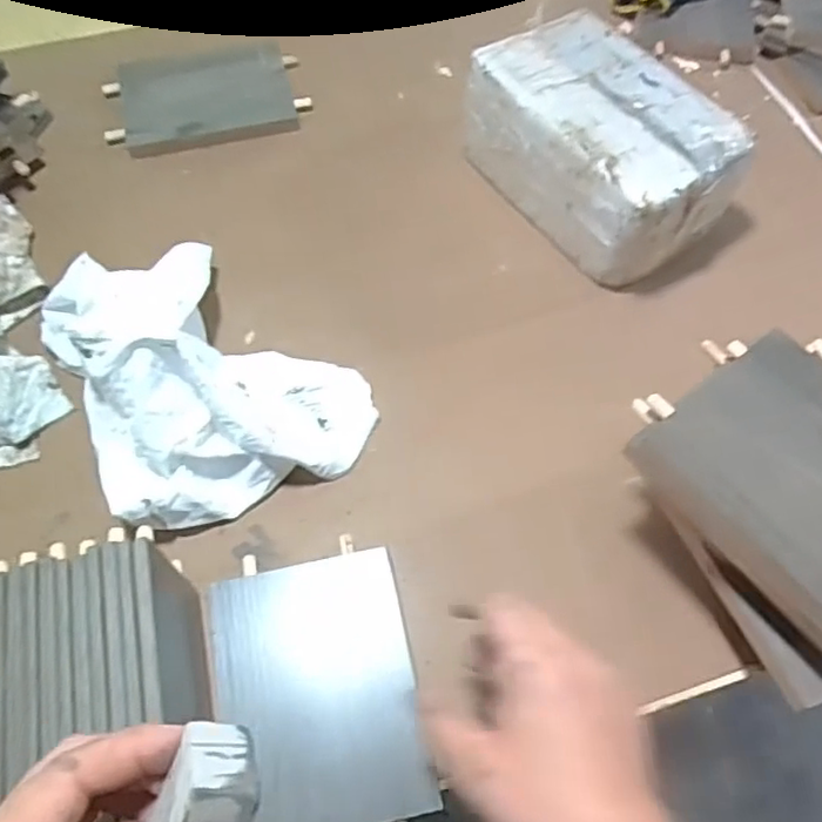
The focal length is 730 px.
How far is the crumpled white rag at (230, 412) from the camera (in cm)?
49.9
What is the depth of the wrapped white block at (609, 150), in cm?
59.5
